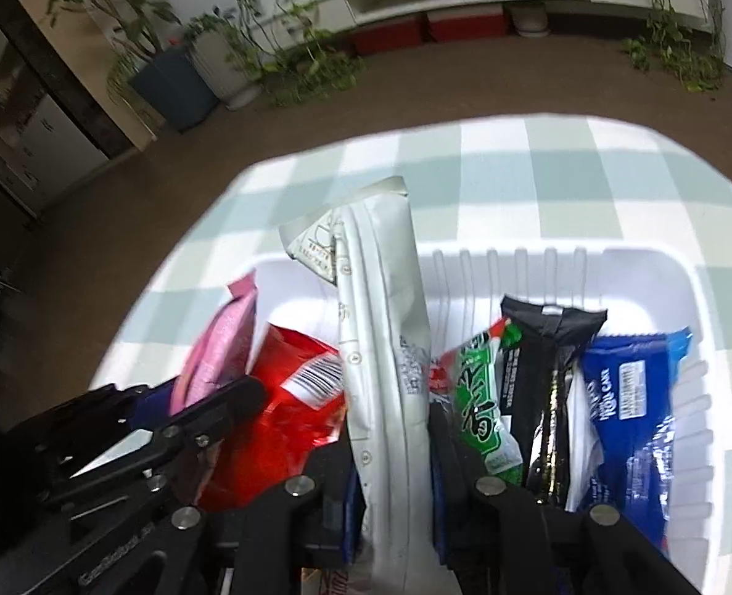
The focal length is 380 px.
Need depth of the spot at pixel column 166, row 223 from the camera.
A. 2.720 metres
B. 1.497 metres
B
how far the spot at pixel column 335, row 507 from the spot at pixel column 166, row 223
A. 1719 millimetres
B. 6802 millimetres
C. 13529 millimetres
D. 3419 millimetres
A
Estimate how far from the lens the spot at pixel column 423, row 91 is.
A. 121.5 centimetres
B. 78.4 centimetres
A
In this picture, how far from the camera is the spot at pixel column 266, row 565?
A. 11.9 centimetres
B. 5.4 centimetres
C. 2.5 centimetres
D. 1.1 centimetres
B
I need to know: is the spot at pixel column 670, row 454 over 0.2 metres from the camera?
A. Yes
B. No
B
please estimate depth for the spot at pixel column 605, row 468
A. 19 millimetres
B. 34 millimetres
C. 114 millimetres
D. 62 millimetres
C
